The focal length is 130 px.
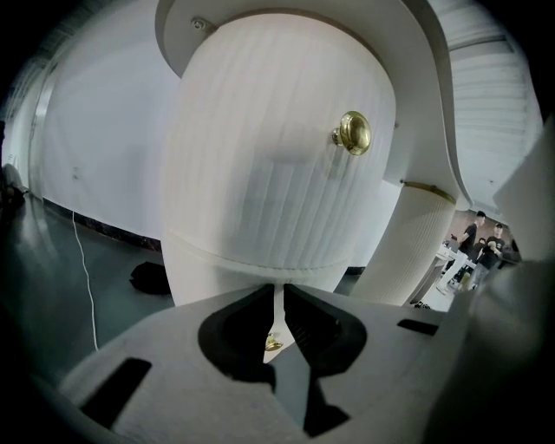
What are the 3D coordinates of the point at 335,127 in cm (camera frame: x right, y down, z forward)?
(4.3, -7.1, 8.1)

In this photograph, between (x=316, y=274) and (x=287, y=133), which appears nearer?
(x=287, y=133)

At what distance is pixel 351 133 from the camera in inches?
2.77

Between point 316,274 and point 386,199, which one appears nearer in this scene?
point 316,274

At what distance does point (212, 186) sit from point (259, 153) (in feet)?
0.14

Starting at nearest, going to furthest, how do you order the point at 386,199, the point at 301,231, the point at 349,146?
1. the point at 349,146
2. the point at 301,231
3. the point at 386,199

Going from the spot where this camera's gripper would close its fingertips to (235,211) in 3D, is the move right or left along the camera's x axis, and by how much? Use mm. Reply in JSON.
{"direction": "left", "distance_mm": 40}

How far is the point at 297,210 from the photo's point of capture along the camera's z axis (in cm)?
9.9

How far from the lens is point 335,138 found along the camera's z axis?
8.2 centimetres

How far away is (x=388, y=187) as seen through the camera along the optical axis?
72.8 cm

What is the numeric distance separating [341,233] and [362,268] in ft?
3.76

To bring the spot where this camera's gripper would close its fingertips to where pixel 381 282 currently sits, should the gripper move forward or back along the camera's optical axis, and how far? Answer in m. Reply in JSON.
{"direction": "forward", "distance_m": 0.386}

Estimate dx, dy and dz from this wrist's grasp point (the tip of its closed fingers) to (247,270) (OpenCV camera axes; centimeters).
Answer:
(-3.3, -1.1, -0.5)

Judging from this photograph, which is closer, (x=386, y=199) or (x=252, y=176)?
(x=252, y=176)

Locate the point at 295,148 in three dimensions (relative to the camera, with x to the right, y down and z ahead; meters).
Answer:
(0.012, -0.050, 0.083)

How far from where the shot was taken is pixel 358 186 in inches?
4.24

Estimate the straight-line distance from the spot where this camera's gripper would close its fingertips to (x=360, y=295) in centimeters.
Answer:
74.7

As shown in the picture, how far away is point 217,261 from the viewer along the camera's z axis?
105 mm

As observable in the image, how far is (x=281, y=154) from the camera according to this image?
0.08 meters

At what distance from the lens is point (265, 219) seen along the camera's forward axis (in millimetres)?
98

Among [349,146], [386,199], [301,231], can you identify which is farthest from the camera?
[386,199]

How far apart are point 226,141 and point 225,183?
0.102 ft

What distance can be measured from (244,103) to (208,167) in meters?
0.06

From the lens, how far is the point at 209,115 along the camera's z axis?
0.262ft

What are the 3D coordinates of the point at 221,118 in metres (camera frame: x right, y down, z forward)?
(-0.042, -0.078, 0.079)

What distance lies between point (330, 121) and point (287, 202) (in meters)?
0.07

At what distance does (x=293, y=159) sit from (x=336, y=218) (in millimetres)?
63
